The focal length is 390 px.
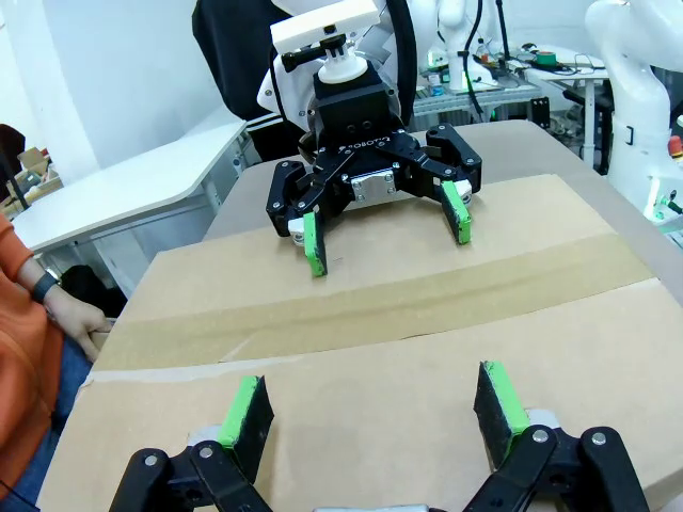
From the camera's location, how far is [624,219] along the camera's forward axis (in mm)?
369

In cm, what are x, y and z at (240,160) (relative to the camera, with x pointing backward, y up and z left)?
(-157.7, 43.2, 43.0)

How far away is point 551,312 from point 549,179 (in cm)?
15.0

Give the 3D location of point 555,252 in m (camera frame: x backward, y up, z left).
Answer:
(-0.204, 0.006, -0.126)

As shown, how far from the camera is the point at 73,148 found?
4.533 feet

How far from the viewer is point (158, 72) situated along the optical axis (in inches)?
71.64

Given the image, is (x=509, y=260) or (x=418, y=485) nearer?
(x=418, y=485)

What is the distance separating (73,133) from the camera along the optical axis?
1.34 metres

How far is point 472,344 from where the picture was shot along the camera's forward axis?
16.7 centimetres

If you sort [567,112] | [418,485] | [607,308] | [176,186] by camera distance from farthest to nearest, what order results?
[567,112], [176,186], [607,308], [418,485]

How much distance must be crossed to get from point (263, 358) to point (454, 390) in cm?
9.7

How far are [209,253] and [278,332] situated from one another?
0.13 metres

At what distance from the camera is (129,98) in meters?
1.61

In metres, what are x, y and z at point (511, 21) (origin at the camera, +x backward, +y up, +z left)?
(-2.263, 1.761, -1.250)

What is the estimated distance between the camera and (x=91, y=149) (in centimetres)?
138.5

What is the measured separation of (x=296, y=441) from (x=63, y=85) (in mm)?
1772

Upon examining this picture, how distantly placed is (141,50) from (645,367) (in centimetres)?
228.1

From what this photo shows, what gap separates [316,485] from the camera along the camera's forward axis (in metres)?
0.12

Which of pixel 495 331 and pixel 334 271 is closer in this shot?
pixel 495 331

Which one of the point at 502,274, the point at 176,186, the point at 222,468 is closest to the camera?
the point at 222,468

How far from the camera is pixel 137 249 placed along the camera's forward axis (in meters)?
1.51

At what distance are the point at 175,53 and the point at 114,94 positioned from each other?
0.67 m

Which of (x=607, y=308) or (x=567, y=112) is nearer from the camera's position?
(x=607, y=308)
